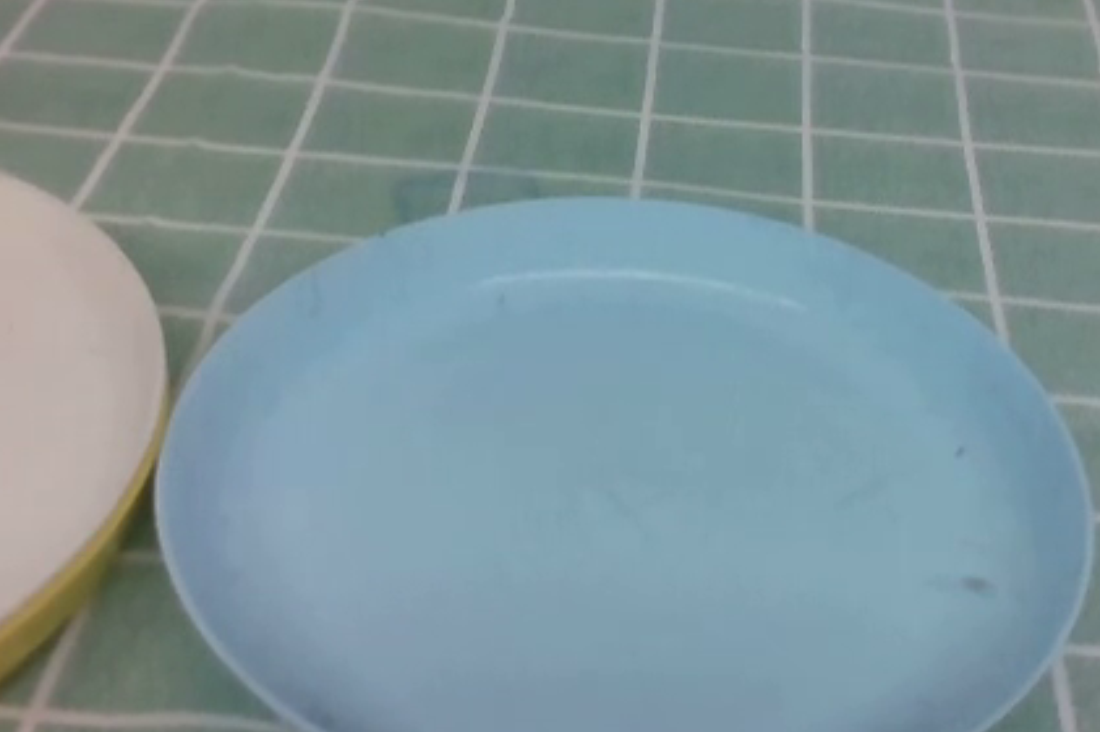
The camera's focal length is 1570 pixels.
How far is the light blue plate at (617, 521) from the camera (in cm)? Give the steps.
Real span ≈ 18.8 cm
Opposite edges: (160, 520), (1090, 520)
Apparent span = 1090 − 160 = 930 px
Depth = focal length × real span / apparent span = 1570 × 18.8 / 930 = 31.7 cm
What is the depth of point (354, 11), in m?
0.516
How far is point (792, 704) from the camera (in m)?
0.302
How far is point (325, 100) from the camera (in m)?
0.473
